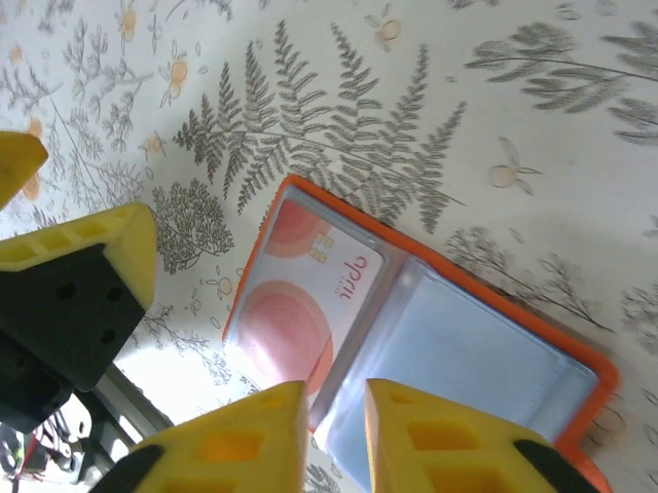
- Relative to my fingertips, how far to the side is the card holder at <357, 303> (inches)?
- My estimate is 0.4 in right.
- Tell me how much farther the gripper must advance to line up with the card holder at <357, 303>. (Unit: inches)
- The card holder at <357, 303>: 2.7 in.
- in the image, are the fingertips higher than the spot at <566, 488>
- Yes.
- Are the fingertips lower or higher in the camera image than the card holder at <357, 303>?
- The fingertips are lower in the camera image.
